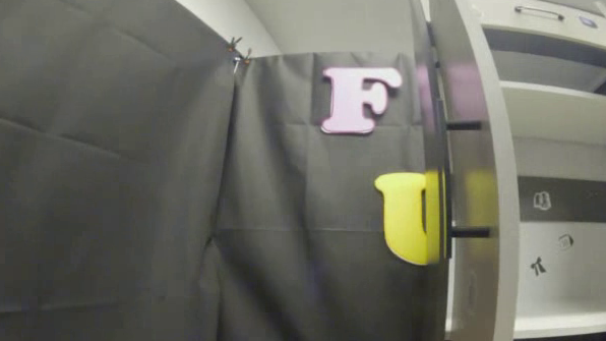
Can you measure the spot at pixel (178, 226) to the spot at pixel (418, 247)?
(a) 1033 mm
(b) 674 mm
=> (b)
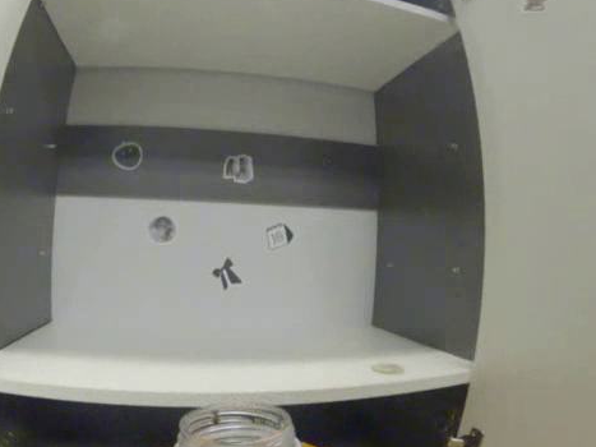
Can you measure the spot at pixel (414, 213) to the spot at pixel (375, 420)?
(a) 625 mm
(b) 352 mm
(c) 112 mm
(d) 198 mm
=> (b)
